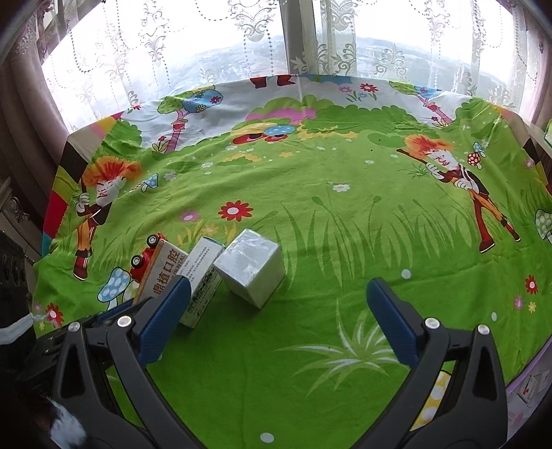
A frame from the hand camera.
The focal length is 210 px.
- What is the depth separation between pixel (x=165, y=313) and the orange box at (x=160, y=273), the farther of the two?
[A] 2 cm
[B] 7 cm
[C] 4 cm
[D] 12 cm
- B
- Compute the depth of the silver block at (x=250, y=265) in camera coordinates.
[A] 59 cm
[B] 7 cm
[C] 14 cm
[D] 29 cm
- C
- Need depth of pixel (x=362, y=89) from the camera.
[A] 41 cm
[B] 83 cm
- A
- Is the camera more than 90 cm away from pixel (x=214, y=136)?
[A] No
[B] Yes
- A
